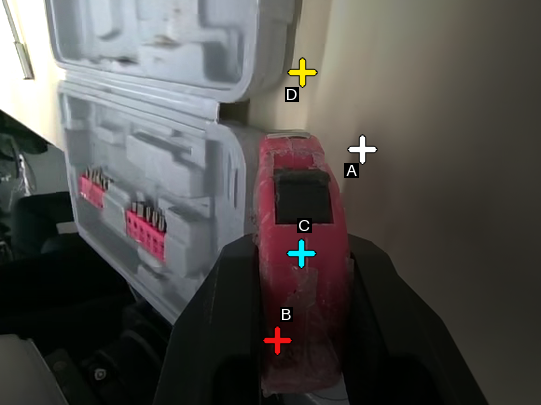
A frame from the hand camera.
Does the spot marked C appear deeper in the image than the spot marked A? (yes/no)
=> No
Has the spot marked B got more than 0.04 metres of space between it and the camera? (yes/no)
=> Yes
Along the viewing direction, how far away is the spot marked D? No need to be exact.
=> From the lens, the spot marked D is about 0.13 metres away.
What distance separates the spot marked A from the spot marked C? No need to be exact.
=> A string stretched from the spot marked A to the spot marked C would measure 0.07 metres.
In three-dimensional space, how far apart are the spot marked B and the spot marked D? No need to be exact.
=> Taking depth into account, the spot marked B and the spot marked D are 0.10 metres apart.
